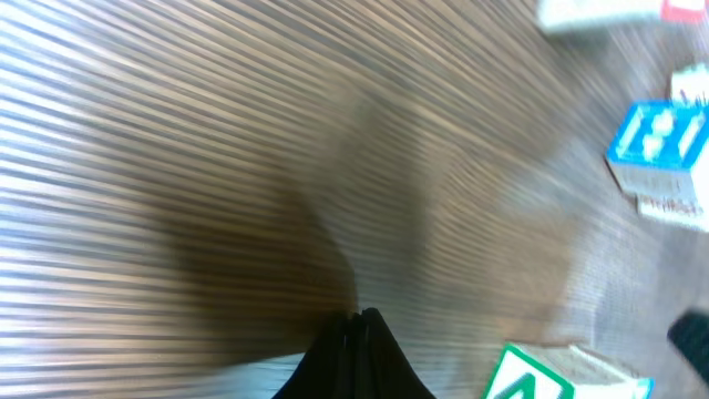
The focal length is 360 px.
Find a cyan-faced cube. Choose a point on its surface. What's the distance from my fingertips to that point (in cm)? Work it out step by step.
Where the fingertips would meet: at (351, 327), depth: about 9.5 cm
Cyan-faced cube: at (658, 151), depth: about 14.3 cm
Forward = object depth - fingertip depth = 14.3 - 9.5 = 4.8 cm
Right of the fingertips: about 12.3 cm
Down from the fingertips: about -5.4 cm
Distance = sqrt(forward^2 + right^2 + down^2) = sqrt(4.8^2 + 12.3^2 + (-5.4)^2) = 14.3 cm
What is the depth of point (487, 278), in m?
0.13
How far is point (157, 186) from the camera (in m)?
0.07
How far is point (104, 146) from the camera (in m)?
0.06
